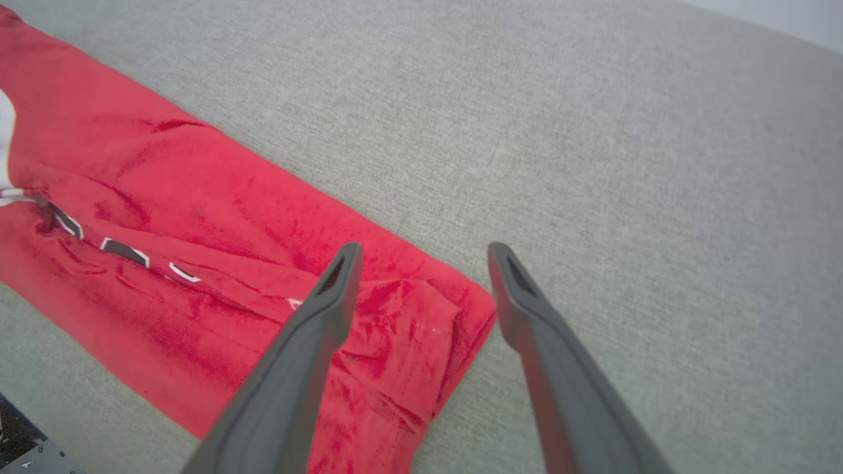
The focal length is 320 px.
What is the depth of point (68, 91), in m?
0.223
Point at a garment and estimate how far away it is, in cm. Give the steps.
Location: (197, 263)
Edge pixels: (121, 380), (255, 153)
Span in pixels = √((255 − 121)² + (380 − 153)²) = 264 px
Actual span ≈ 13.9 cm
Depth = focal length × actual span / span in pixels = 320 × 13.9 / 264 = 16.8 cm
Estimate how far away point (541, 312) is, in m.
0.078
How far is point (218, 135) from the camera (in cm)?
20.1
